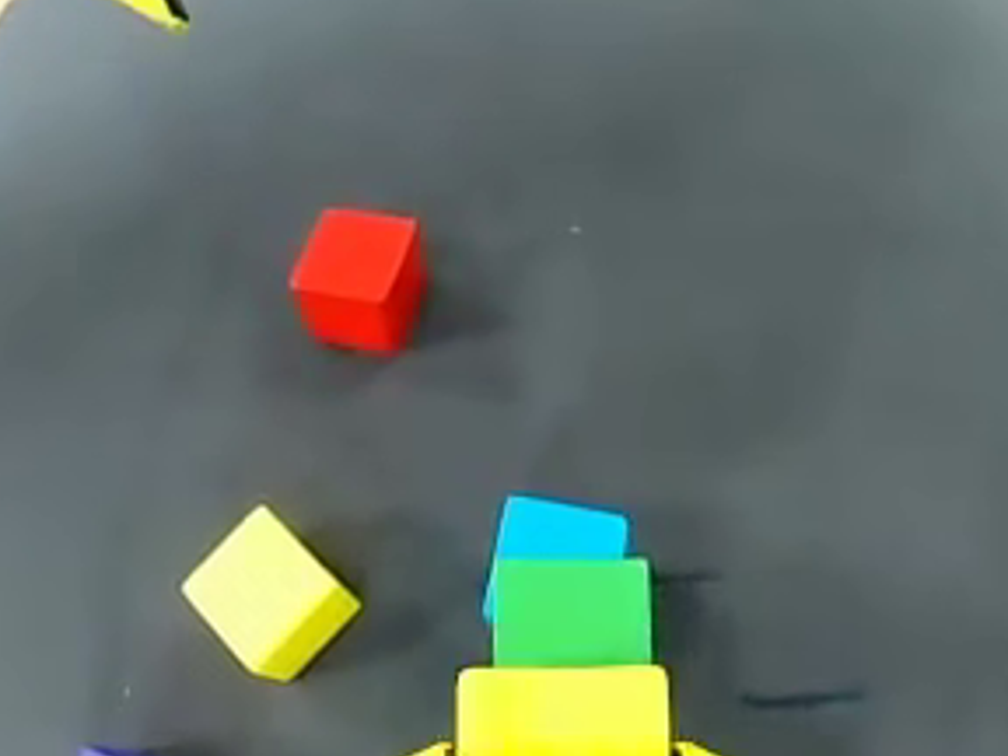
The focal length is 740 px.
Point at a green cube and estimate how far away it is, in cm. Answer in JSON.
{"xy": [572, 614], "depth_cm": 13.8}
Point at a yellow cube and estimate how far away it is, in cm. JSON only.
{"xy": [561, 747], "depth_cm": 9.8}
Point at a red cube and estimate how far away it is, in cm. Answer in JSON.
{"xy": [362, 274], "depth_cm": 19.5}
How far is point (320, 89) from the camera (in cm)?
25.8
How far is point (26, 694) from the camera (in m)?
0.171
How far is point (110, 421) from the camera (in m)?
0.203
